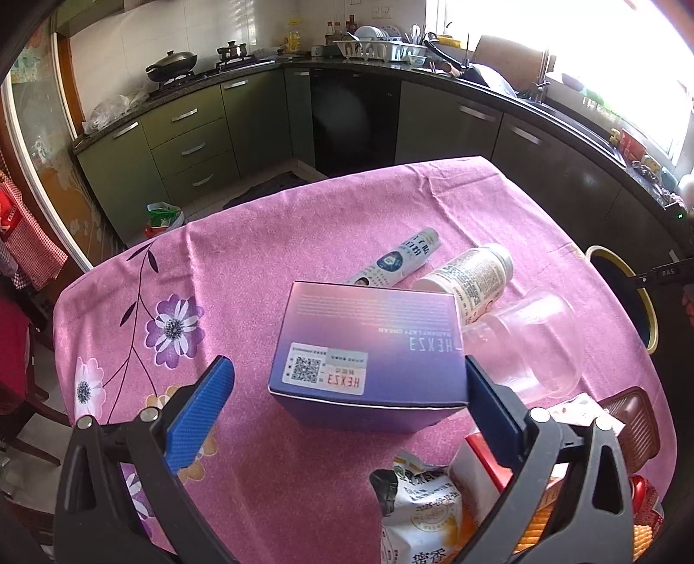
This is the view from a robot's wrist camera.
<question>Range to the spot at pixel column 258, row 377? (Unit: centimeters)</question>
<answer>16.9</answer>
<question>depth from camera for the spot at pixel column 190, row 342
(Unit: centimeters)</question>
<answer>18.2</answer>
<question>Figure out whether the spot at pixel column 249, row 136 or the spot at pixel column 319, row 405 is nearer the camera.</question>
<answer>spot at pixel column 319, row 405</answer>
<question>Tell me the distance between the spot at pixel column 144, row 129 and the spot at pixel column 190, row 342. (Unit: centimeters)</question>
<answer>142.8</answer>
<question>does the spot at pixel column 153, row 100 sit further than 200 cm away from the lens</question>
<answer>No</answer>
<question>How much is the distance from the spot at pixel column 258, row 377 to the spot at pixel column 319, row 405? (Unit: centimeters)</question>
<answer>9.1</answer>
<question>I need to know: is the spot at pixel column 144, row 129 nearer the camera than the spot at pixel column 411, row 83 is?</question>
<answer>No</answer>
